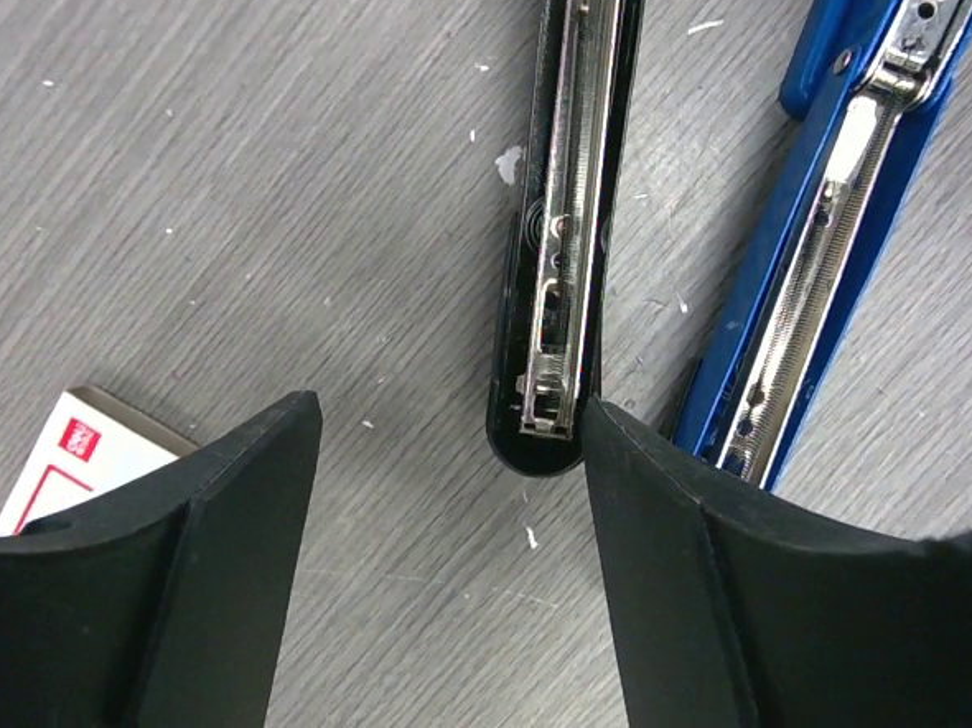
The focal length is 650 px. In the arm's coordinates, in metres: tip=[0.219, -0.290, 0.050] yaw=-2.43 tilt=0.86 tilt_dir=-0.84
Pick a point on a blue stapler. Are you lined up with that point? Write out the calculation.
Blue stapler: at (895, 10)
Spot straight below the gripper: (452, 392)
Gap right in the picture: about 0.103 m
Gap up in the picture: about 0.093 m
Picture right, in the arm's axes = (cos(yaw), sin(yaw)) = (cos(-2.43), sin(-2.43)) = (-0.757, -0.653)
Picture up, in the arm's axes = (-sin(yaw), cos(yaw)) = (0.653, -0.757)
Move = gap right * picture right + gap up * picture up = 0.103 * (-0.757, -0.653) + 0.093 * (0.653, -0.757) = (-0.017, -0.138) m
New position = tip + move = (0.219, -0.290) + (-0.017, -0.138) = (0.202, -0.428) m
Length of the move = sqrt((-0.017)^2 + (-0.138)^2) = 0.139 m
Lined up (within 0.02 m)? 0.139 >= 0.02, so no
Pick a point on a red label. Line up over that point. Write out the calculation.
Red label: at (79, 440)
Spot straight below the gripper: (452, 392)
Gap right in the picture: about -0.100 m
Gap up in the picture: about -0.013 m
Picture right, in the arm's axes = (cos(yaw), sin(yaw)) = (cos(-2.43), sin(-2.43)) = (-0.757, -0.653)
Picture up, in the arm's axes = (-sin(yaw), cos(yaw)) = (0.653, -0.757)
Move = gap right * picture right + gap up * picture up = -0.100 * (-0.757, -0.653) + (-0.013) * (0.653, -0.757) = (0.067, 0.075) m
New position = tip + move = (0.219, -0.290) + (0.067, 0.075) = (0.286, -0.215) m
Length of the move = sqrt(0.067^2 + 0.075^2) = 0.101 m
Lined up before the move (within 0.02 m)? 0.101 >= 0.02, so no
